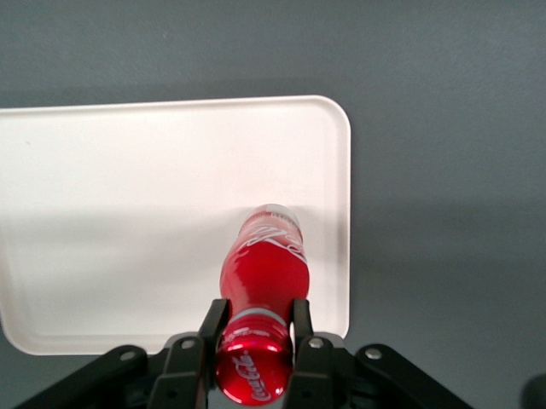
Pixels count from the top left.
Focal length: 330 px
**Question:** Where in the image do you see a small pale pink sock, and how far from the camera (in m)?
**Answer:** This photo doesn't show any small pale pink sock.

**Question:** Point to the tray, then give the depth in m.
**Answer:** column 111, row 213, 0.338 m

